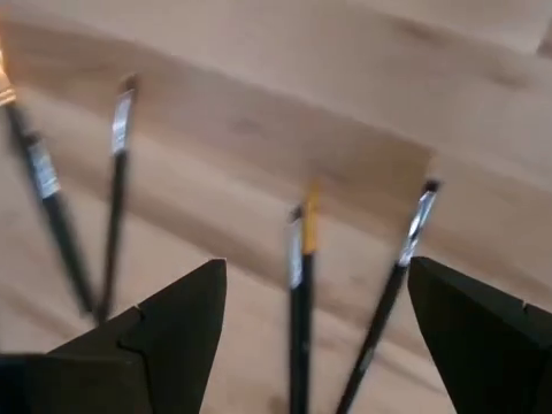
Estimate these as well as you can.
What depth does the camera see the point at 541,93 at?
Around 0.137 meters
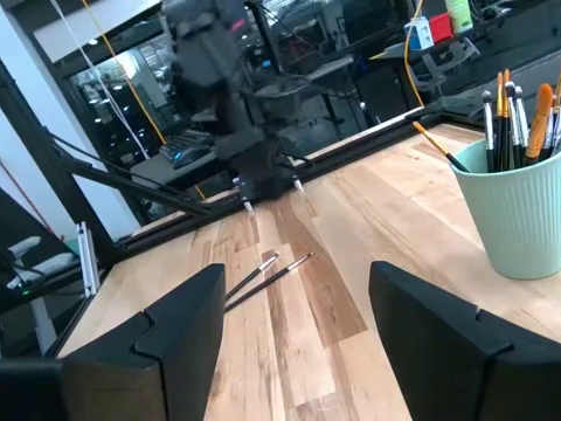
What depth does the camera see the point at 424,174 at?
Around 0.579 meters
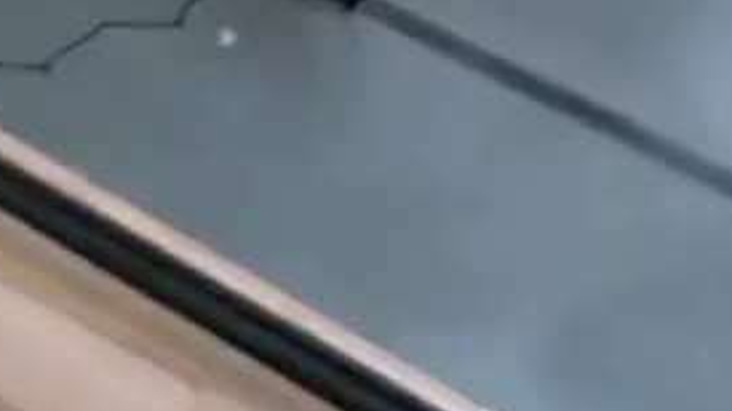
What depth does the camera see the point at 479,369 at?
Around 1.469 meters
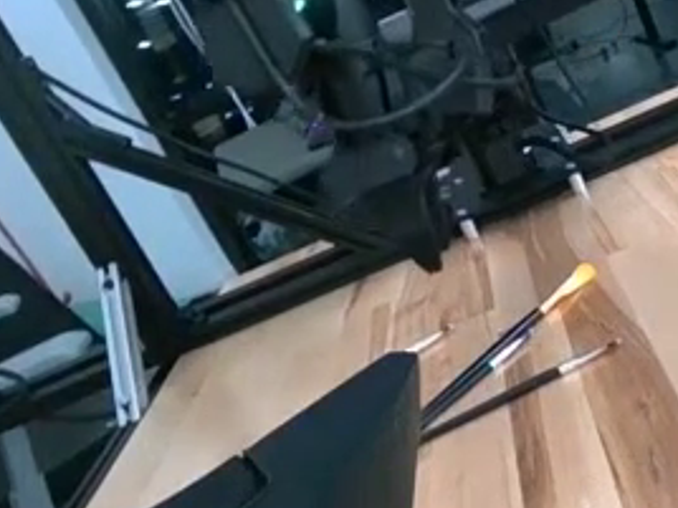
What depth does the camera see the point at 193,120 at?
Around 3.800 meters
